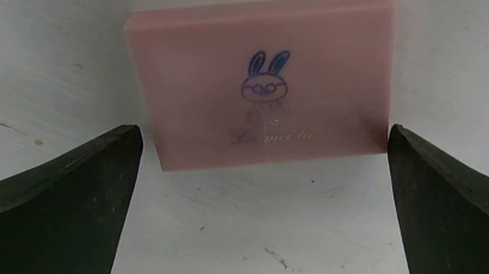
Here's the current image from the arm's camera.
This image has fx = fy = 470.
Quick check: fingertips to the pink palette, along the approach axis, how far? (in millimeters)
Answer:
6
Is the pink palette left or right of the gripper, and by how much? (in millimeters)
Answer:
right by 2
